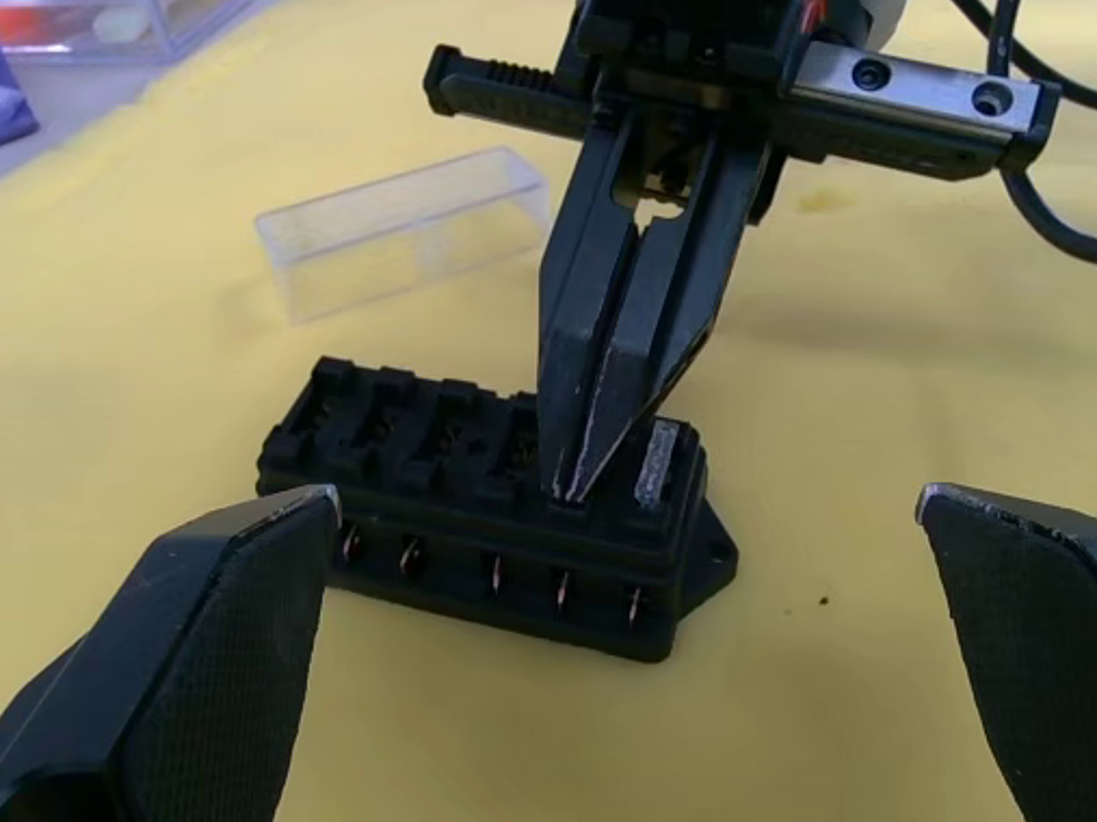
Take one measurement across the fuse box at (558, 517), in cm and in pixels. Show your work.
Physical span ≈ 10.2 cm
Opposite edges: (263, 446), (736, 560)
Span in pixels = √((736 − 263)² + (560 − 446)²) = 487 px
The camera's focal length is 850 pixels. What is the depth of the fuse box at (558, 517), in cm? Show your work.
Distance = focal length × physical span / span in pixels = 850 × 10.2 / 487 = 17.8 cm
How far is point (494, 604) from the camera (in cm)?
17.1
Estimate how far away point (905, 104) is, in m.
0.145
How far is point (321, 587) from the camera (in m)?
0.097
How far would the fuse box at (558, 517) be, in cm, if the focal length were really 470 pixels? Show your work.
Distance = focal length × physical span / span in pixels = 470 × 10.2 / 487 = 9.8 cm
